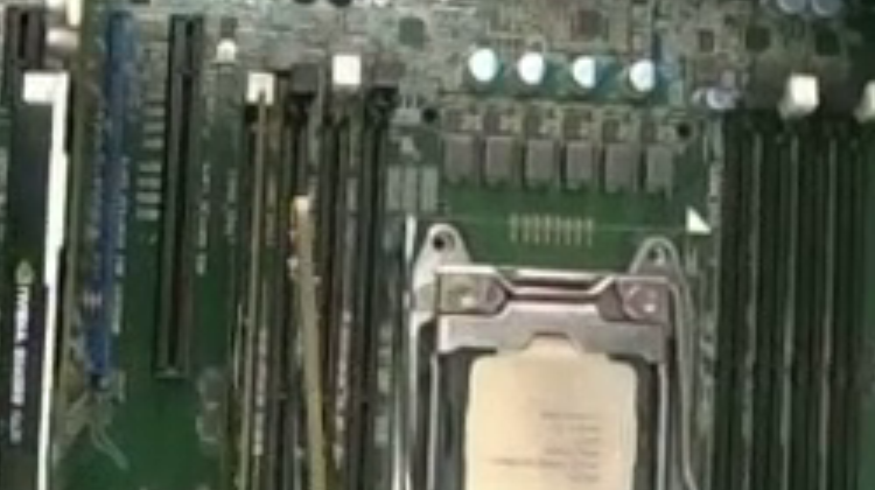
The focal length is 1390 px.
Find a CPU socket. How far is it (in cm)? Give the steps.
Position in the image: (554, 435)
Opposite edges: (397, 428), (684, 428)
Size in pixels = 684 - 397 = 287 px
Physical size: about 7.3 cm
Distance = focal length * physical size / size in pixels = 1390 * 7.3 / 287 = 35.4 cm
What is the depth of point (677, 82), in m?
0.359
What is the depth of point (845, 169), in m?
0.356
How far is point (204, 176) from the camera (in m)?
0.351
